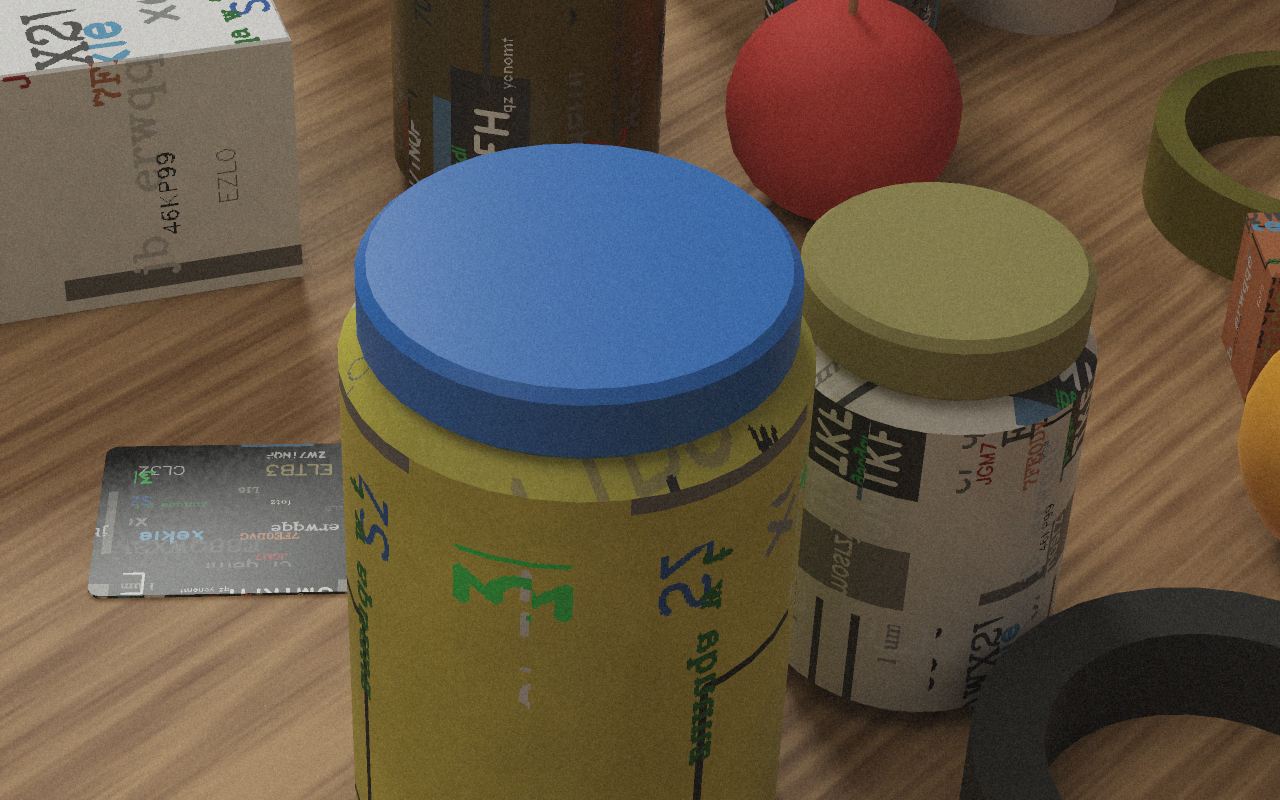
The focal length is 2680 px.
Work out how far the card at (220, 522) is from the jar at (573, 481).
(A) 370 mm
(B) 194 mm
B
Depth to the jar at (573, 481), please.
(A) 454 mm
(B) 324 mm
A
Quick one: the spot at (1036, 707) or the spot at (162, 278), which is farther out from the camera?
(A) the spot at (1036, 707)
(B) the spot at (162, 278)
B
